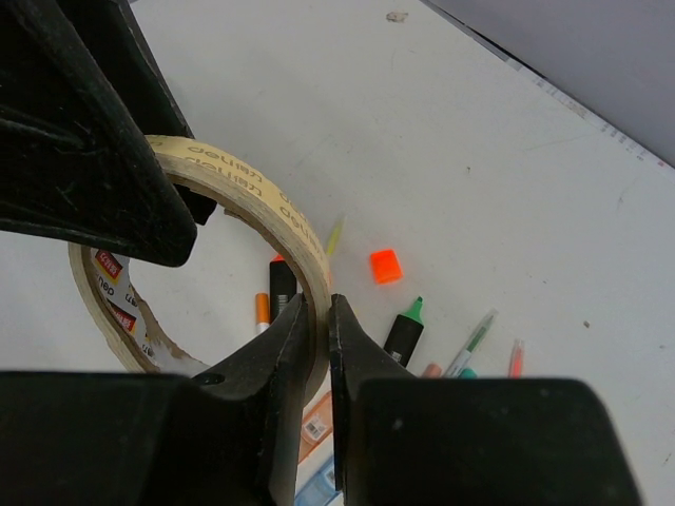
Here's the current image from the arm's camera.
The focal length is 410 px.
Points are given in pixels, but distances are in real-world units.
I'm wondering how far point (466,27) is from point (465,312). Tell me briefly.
Around 425 millimeters, point to point.

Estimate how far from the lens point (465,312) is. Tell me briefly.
Around 409 millimeters.

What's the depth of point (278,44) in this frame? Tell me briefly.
About 554 millimeters.

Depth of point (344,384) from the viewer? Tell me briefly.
74 millimeters or so.

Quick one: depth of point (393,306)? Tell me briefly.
Depth: 411 millimeters.

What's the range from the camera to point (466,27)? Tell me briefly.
Estimated at 584 millimeters.

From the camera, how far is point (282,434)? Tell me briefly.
Approximately 87 millimeters.

